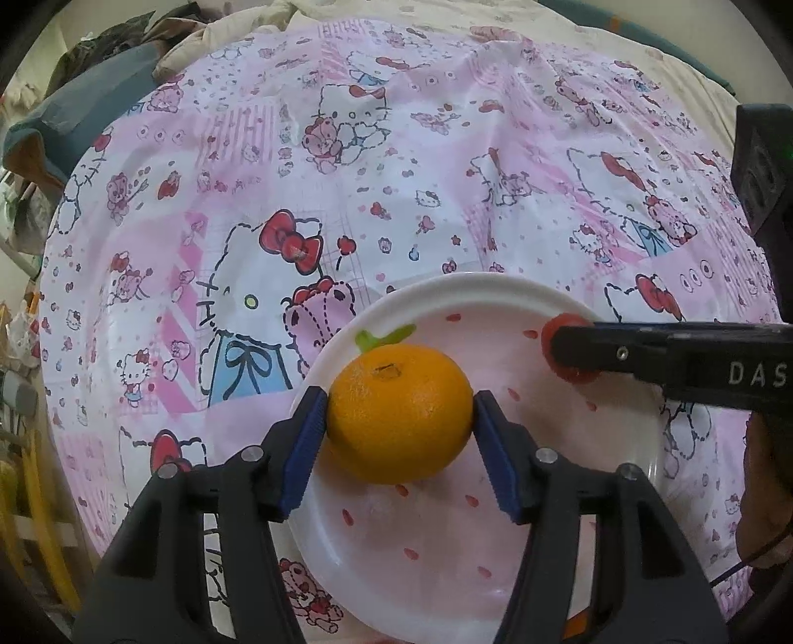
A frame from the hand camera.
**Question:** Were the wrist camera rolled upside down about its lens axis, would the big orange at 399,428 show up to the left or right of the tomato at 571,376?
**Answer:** right

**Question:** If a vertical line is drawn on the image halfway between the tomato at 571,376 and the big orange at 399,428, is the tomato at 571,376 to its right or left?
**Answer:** right

